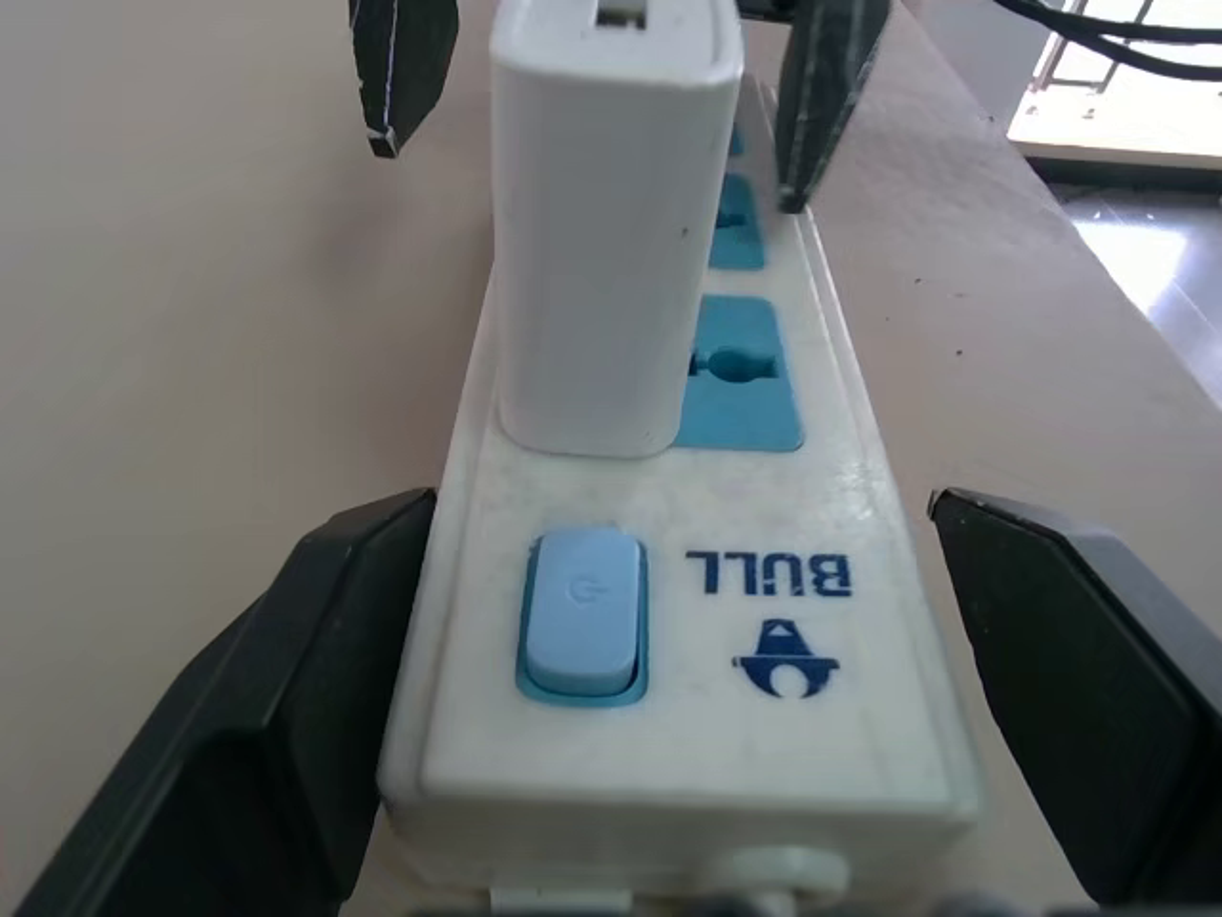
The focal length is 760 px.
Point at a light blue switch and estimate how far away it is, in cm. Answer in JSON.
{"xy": [583, 621], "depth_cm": 7.5}
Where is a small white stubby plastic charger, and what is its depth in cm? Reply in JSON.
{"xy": [783, 755], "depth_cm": 7.0}
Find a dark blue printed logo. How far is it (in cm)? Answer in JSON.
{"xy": [783, 648], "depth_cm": 7.7}
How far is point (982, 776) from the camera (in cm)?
7.0
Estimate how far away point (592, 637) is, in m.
0.074
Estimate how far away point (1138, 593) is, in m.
0.069
